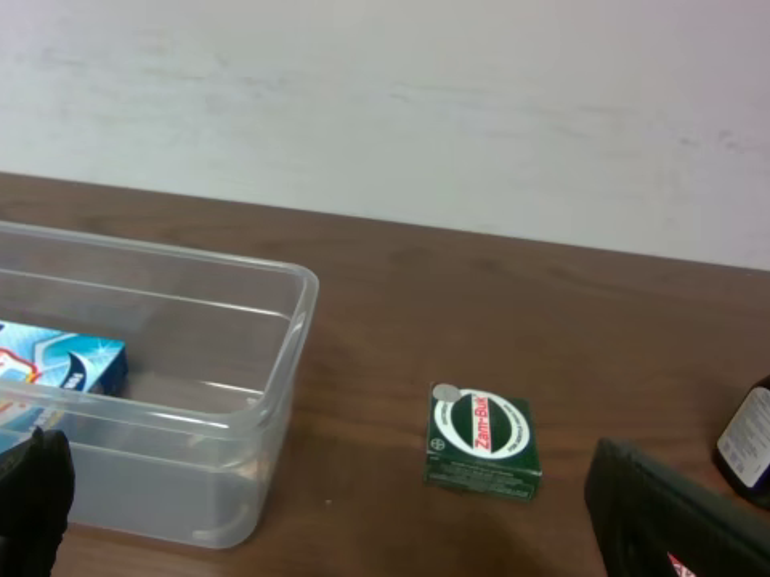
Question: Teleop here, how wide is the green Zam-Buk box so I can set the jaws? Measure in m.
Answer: About 0.059 m across.

